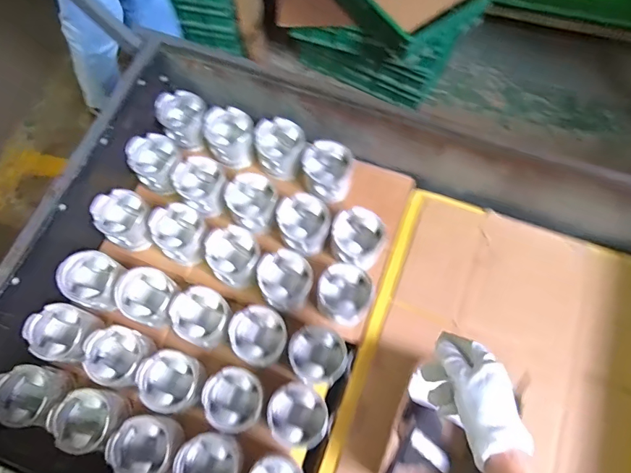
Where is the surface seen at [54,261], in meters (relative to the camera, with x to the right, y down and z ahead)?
(-0.424, 0.041, 0.676)

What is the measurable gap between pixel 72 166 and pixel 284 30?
88.2cm

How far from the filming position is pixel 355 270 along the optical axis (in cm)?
72.4

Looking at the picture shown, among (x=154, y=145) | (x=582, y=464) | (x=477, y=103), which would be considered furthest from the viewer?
(x=477, y=103)

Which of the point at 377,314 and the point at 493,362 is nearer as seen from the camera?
the point at 493,362

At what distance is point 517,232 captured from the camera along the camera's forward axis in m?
0.830

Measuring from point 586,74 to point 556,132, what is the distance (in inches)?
9.44

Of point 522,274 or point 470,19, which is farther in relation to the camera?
point 470,19

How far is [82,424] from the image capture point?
2.150 feet

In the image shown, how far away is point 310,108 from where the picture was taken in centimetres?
81.6

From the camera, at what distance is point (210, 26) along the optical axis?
4.392ft

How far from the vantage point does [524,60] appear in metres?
1.506

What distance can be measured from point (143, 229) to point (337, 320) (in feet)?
1.234

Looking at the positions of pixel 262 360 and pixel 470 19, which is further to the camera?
pixel 470 19

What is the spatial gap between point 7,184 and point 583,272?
169.0 centimetres

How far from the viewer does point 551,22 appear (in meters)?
1.427

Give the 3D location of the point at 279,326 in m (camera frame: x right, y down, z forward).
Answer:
(-0.060, 0.151, 0.699)

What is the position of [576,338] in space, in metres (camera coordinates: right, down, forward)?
(0.466, 0.184, 0.755)

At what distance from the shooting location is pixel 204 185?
80.7cm

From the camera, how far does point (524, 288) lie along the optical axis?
799mm

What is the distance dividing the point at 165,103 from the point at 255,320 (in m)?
0.453

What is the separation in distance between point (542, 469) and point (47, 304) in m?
0.842

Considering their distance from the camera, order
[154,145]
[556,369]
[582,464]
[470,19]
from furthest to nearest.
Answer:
[470,19]
[154,145]
[556,369]
[582,464]
